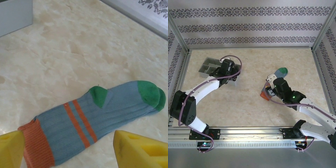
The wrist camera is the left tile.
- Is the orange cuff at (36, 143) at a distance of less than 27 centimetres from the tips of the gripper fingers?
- Yes.
